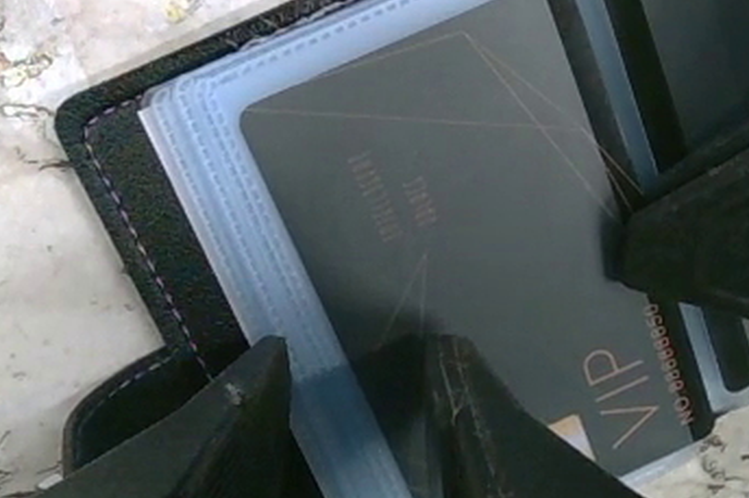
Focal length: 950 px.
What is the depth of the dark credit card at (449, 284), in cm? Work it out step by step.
Real span: about 5.4 cm
Opposite edges: (338, 333), (620, 211)
Apparent span = sqrt((620 - 338)^2 + (333 - 211)^2) = 307 px
Distance from the camera = focal length * real span / apparent span = 950 * 5.4 / 307 = 16.7 cm
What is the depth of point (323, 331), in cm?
15.6
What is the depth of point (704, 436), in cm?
18.4
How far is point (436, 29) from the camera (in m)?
0.155
